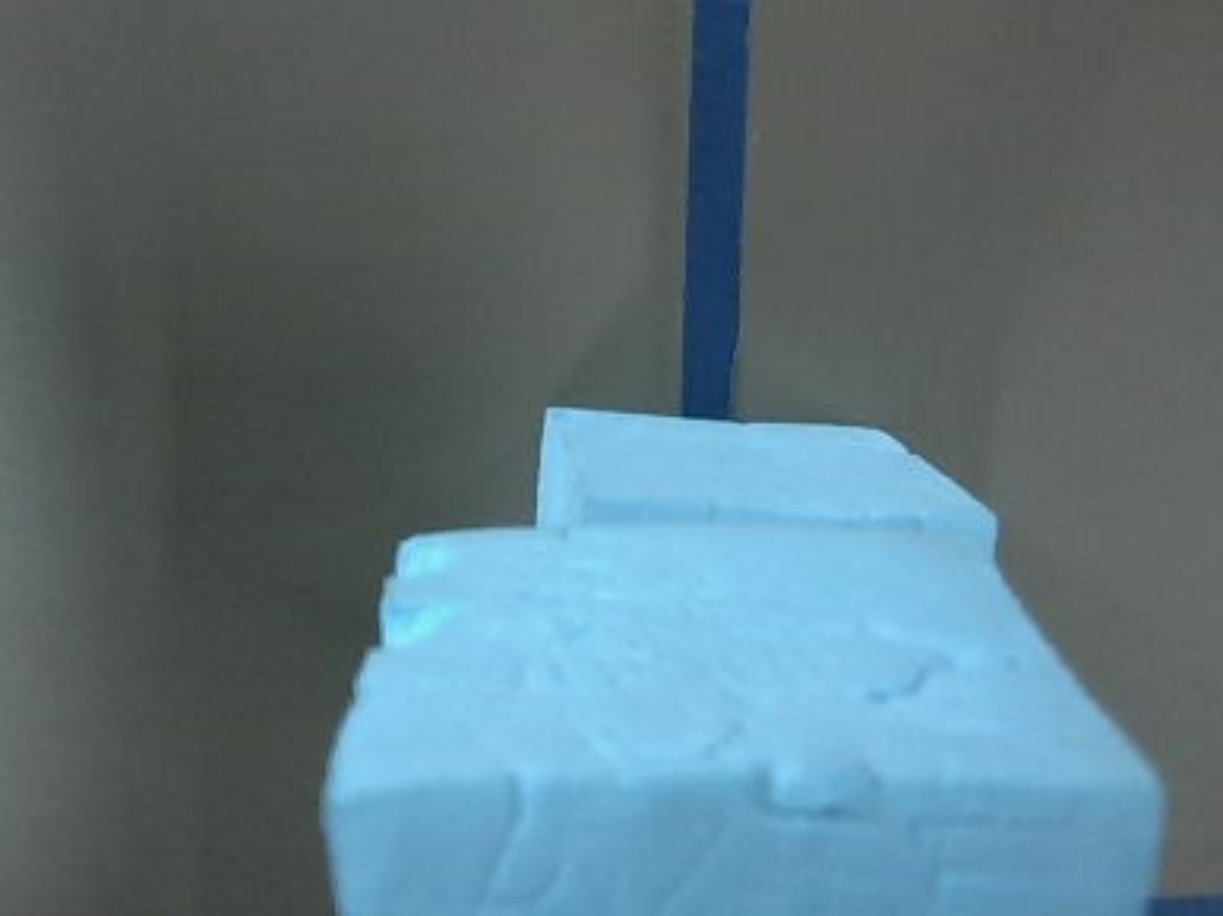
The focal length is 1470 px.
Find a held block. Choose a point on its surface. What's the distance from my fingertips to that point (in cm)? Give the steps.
Where the fingertips would meet: at (694, 881), depth: about 16.0 cm
Held block: at (747, 825), depth: about 11.6 cm
Ahead = object depth - fingertip depth = 11.6 - 16.0 = -4.4 cm
Right of the fingertips: about 0.1 cm
Down from the fingertips: about -2.0 cm
Total distance = sqrt(ahead^2 + right^2 + down^2) = sqrt((-4.4)^2 + 0.1^2 + (-2.0)^2) = 4.8 cm
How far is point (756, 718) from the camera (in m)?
0.125
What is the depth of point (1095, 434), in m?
0.269
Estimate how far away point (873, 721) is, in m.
0.125
